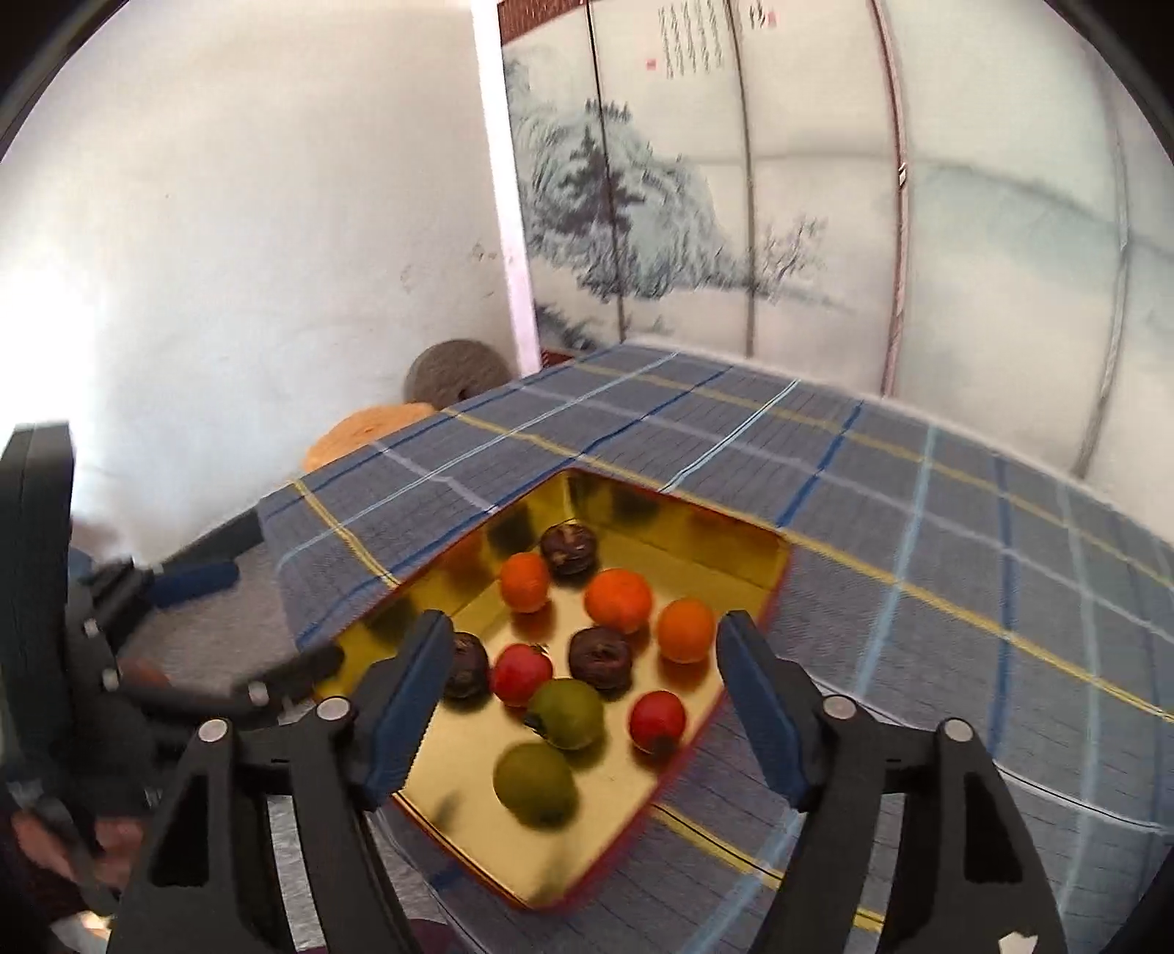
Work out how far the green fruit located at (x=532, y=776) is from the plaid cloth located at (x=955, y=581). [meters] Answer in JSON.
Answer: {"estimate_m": 0.317}
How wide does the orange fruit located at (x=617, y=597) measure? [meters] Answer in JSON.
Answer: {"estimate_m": 0.038}
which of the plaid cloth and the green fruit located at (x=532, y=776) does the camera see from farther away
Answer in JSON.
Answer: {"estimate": "plaid cloth"}
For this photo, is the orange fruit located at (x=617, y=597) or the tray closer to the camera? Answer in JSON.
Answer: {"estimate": "orange fruit"}
